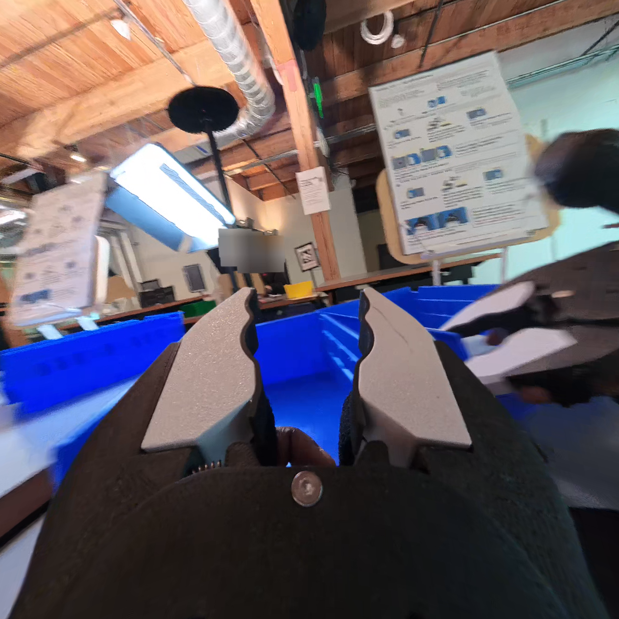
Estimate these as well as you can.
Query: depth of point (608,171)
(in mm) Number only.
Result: 113
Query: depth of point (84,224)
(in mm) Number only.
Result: 763
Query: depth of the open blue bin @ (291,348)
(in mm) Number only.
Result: 453
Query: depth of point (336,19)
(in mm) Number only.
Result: 2506
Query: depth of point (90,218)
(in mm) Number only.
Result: 765
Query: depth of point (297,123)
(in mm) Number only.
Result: 2680
